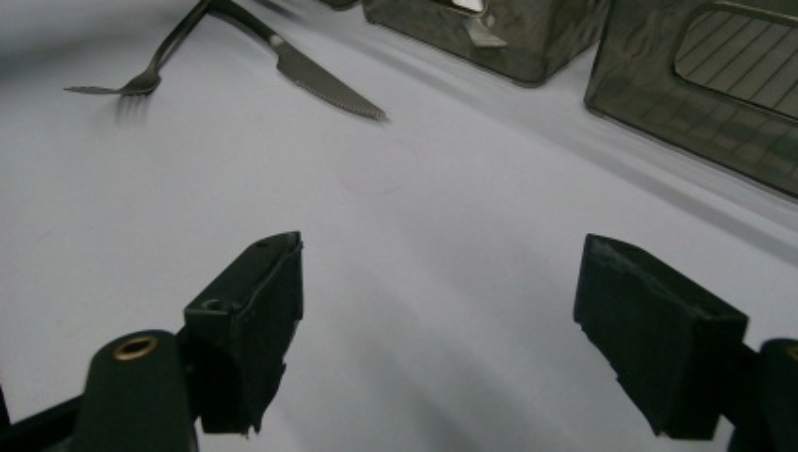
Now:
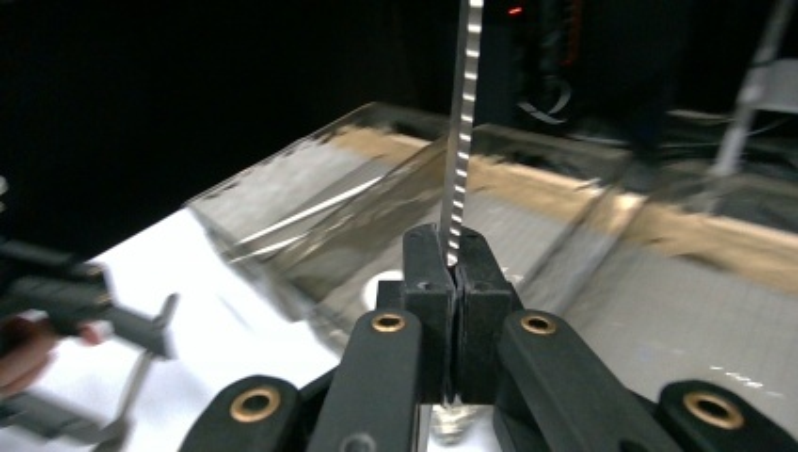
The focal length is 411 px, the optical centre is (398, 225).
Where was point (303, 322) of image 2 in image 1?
[354, 11]
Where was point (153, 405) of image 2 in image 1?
[180, 70]
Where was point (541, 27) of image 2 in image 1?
out of view
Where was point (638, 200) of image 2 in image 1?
out of view
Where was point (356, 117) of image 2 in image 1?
out of view
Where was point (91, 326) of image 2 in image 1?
out of view
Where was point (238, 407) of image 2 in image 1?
on the gripper
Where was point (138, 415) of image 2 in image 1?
[162, 75]
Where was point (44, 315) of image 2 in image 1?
out of view
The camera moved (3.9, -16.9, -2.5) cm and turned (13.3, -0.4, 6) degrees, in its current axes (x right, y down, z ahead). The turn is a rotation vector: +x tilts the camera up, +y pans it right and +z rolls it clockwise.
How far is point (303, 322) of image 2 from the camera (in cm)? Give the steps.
In image 1: (354, 11)
Lens distortion: small
Without the rotation = (354, 11) rotated by (-13.3, 0.4, -6) degrees = (345, 126)
Parallax in y = 126 − 322 = -196 px
Pixels from centre = 126 − 225 = -99 px
Depth = (focal length × move down − pixels from centre × move ahead) ÷ parallax = (411 × (-16.9) − (-99) × (-2.5)) ÷ (-196) = (-6945.9 − 247.5) ÷ (-196) = -7193.4 ÷ (-196) = 36.7 cm
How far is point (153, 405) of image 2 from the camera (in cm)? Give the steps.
In image 1: (180, 70)
Lens distortion: small
Without the rotation = (180, 70) rotated by (-13.3, 0.4, -6) degrees = (185, 194)
Parallax in y = 194 − 405 = -211 px
Pixels from centre = 194 − 225 = -31 px
Depth = (focal length × move down − pixels from centre × move ahead) ÷ parallax = (411 × (-16.9) − (-31) × (-2.5)) ÷ (-211) = (-6945.9 − 77.5) ÷ (-211) = -7023.4 ÷ (-211) = 33.3 cm
